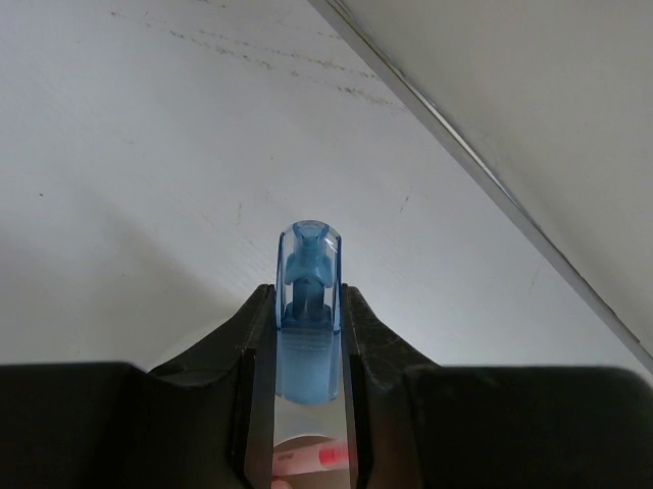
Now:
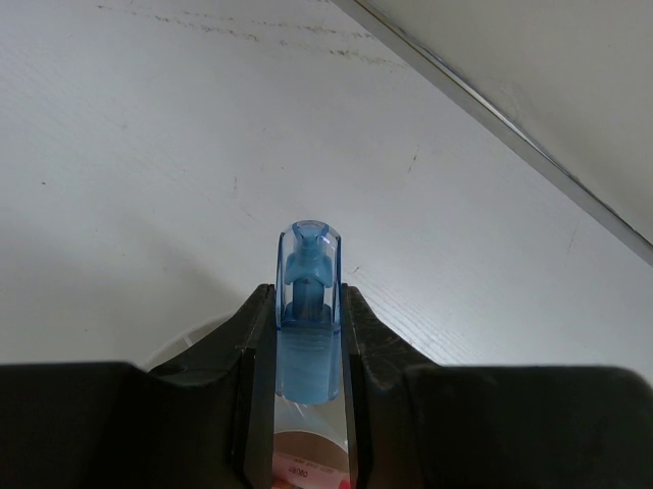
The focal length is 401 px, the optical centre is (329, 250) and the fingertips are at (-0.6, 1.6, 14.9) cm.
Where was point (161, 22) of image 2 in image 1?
[175, 38]
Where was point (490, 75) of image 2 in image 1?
[477, 127]
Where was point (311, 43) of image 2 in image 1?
[321, 77]
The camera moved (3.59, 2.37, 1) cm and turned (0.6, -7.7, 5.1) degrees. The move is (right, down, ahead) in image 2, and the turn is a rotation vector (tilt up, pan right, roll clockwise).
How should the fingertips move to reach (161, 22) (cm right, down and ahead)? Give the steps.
Match in image 1: (175, 38)
Lens distortion: small
Corrected for the turn = (175, 38) rotated by (-0.6, 7.7, -5.1) degrees = (218, 64)
Parallax in x = 218 - 161 = 57 px
Pixels from centre = 218 - 329 = -111 px
Depth = (focal length * move right - pixels from centre * move ahead) / parallax = (401 * 3.59 - (-111) * 1) / 57 = (1439.59 - (-111)) / 57 = 1550.59 / 57 = 27.2 cm
Right of the camera ~ -11.5 cm
Down from the camera ~ -15.7 cm
Offset = (right, down, depth) - fingertips = (-11.5, -15.7, 27.2) - (-0.6, 1.6, 14.9) = (-10.9, -17.3, 12.3) cm
Is that point where the fingertips would close? no
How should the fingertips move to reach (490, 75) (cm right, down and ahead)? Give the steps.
Match in image 1: (477, 127)
Lens distortion: small
Corrected for the turn = (477, 127) rotated by (-0.6, 7.7, -5.1) degrees = (529, 109)
Parallax in x = 529 - 490 = 39 px
Pixels from centre = 529 - 329 = 200 px
Depth = (focal length * move right - pixels from centre * move ahead) / parallax = (401 * 3.59 - 200 * 1) / 39 = (1439.59 - 200) / 39 = 1239.59 / 39 = 31.8 cm
Right of the camera ~ 12.9 cm
Down from the camera ~ -14.0 cm
Offset = (right, down, depth) - fingertips = (12.9, -14.0, 31.8) - (-0.6, 1.6, 14.9) = (13.5, -15.6, 16.9) cm
Is that point where the fingertips would close? no
